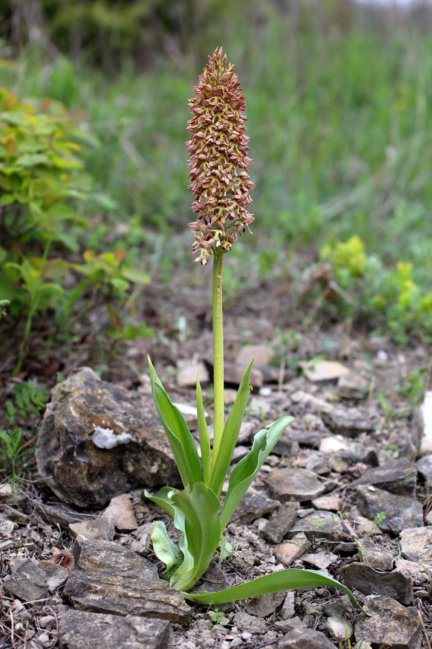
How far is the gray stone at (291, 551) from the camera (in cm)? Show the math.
Opposite edges: (277, 560), (307, 538)
Physical size ~ 2.6 cm
Apparent size = sqrt((307 - 277)**2 + (560 - 538)**2) = 37 px
Focal length ~ 1190 px
Depth = focal length * physical size / apparent size = 1190 * 2.6 / 37 = 83.6 cm
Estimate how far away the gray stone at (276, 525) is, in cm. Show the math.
Opposite edges: (297, 502), (270, 541)
Physical size ~ 3.5 cm
Apparent size = sqrt((297 - 270)**2 + (541 - 502)**2) = 47 px
Depth = focal length * physical size / apparent size = 1190 * 3.5 / 47 = 88.6 cm
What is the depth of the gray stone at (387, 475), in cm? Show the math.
Opposite edges: (350, 487), (415, 495)
Physical size ~ 5.1 cm
Apparent size = sqrt((415 - 350)**2 + (495 - 487)**2) = 65 px
Depth = focal length * physical size / apparent size = 1190 * 5.1 / 65 = 93.4 cm
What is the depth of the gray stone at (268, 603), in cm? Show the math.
Opposite edges: (245, 608), (284, 599)
Physical size ~ 2.7 cm
Apparent size = sqrt((284 - 245)**2 + (608 - 599)**2) = 40 px
Depth = focal length * physical size / apparent size = 1190 * 2.7 / 40 = 80.3 cm
